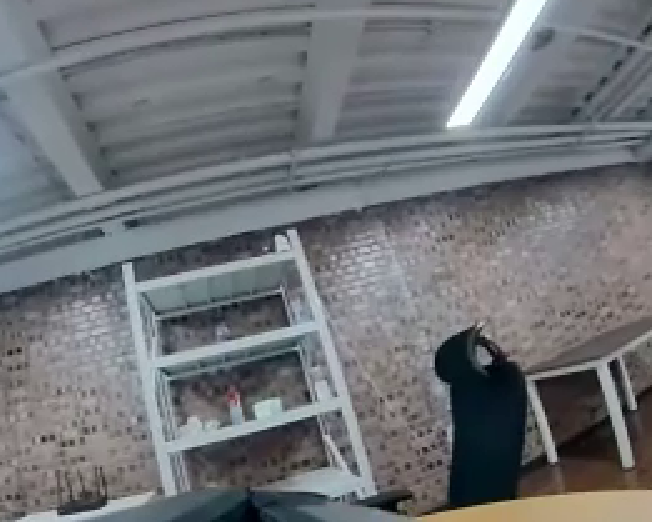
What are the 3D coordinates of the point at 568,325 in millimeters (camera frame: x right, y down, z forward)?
(2072, 508, 3028)

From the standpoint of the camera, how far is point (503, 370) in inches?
37.05

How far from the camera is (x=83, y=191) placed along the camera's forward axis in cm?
204.3

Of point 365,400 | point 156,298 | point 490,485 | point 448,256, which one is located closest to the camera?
point 490,485

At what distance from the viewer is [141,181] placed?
2.67m

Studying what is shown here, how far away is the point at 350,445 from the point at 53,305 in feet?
7.61

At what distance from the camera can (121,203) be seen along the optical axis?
89.18 inches

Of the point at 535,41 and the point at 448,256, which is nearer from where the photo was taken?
the point at 535,41

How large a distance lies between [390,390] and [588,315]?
2020 mm

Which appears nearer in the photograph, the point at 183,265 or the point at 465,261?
the point at 183,265

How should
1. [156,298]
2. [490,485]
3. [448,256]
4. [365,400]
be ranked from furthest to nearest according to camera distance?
1. [448,256]
2. [365,400]
3. [156,298]
4. [490,485]

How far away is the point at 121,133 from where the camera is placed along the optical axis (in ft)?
7.21

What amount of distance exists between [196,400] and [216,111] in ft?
6.31

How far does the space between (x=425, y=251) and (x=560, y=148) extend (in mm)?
2086

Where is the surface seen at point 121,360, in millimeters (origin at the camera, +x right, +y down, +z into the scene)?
(-1358, 664, 2227)

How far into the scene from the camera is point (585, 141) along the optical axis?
3.59 metres

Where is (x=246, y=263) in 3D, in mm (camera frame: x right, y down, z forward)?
(-422, 10, 1982)

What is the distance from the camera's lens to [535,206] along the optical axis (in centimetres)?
348.3

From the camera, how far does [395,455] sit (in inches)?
91.79

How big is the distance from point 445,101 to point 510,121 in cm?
84.4

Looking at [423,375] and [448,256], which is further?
[448,256]

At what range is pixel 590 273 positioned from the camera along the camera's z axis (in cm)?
330.8

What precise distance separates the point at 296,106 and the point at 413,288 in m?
1.57
